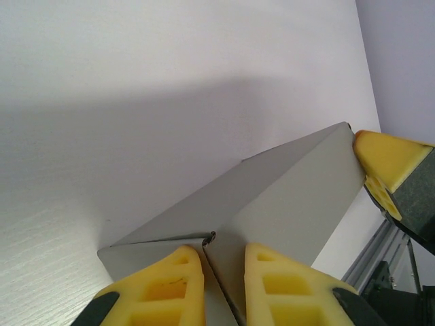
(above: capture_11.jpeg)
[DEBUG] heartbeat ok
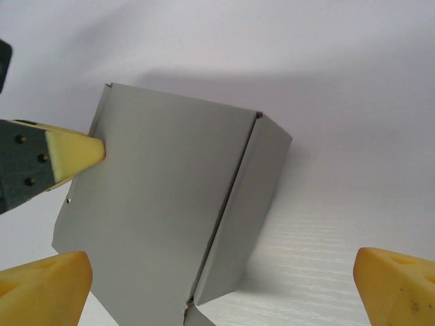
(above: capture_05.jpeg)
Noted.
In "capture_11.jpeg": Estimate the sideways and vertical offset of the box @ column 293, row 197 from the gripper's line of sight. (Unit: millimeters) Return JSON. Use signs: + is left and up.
{"left_mm": -35, "up_mm": 1}
